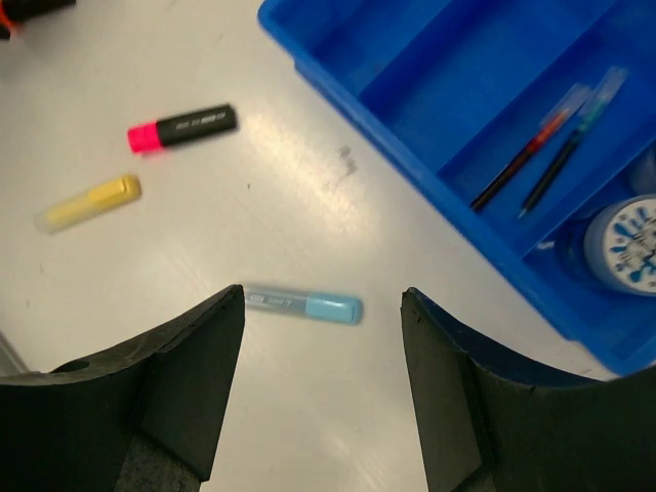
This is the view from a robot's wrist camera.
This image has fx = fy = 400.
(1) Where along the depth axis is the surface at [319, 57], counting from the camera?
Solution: 35.9 cm from the camera.
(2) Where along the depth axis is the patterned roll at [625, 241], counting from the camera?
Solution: 24.8 cm from the camera.
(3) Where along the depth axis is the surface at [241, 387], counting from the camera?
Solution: 37.1 cm from the camera.
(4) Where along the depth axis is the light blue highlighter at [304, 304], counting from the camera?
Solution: 34.8 cm from the camera.
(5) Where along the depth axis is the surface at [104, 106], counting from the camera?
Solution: 40.5 cm from the camera.
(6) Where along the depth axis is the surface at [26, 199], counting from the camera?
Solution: 42.1 cm from the camera.
